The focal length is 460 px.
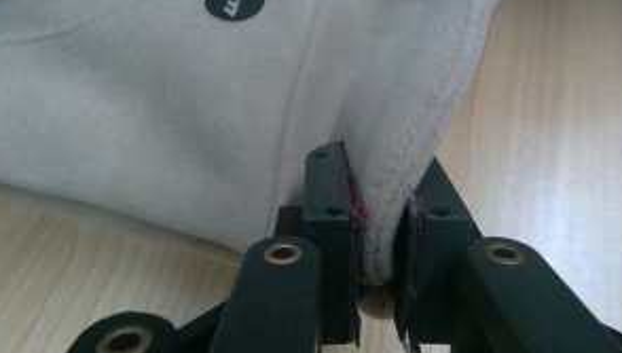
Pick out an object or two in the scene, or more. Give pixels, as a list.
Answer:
- small round black logo [233,1]

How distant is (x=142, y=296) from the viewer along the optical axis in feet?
0.556

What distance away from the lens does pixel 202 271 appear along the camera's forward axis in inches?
6.76

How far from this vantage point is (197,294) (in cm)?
16.7

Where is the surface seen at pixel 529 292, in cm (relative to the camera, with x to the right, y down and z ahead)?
(3.0, 1.6, 6.2)

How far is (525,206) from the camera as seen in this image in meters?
0.170

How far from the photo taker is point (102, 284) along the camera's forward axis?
0.173 meters

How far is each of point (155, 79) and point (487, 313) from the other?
0.106m

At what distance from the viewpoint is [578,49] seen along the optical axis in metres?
0.202

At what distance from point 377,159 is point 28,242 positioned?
0.528 feet

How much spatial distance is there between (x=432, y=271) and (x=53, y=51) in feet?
0.411

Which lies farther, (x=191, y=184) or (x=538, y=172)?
(x=538, y=172)

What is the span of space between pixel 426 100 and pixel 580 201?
0.116 meters

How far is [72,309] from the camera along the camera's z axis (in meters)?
0.170

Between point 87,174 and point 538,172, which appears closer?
point 87,174

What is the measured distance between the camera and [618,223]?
0.534 feet

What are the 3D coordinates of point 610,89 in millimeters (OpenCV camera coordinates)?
(127, -37, 190)

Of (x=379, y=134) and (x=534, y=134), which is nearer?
(x=379, y=134)
